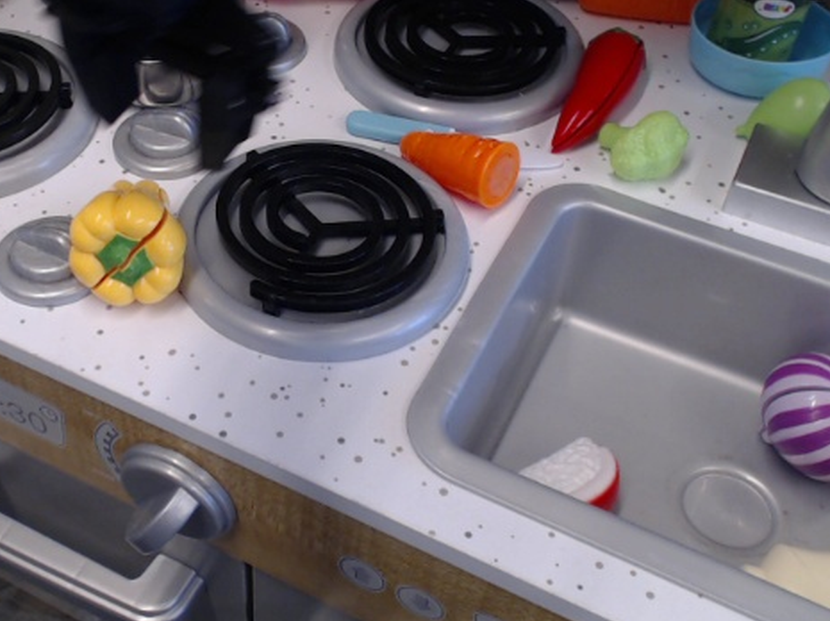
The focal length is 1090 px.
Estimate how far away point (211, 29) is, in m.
0.367
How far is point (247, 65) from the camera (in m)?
0.376
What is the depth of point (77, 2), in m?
0.395
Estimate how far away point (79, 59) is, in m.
0.403
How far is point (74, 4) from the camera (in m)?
0.396
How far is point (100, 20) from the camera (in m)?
0.397
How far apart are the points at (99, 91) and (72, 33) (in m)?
0.034
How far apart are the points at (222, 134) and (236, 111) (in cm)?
1.1
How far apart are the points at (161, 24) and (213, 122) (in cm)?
4.0
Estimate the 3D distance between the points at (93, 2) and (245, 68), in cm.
6.9
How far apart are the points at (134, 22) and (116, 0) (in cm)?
1.0
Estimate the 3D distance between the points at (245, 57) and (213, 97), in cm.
1.8
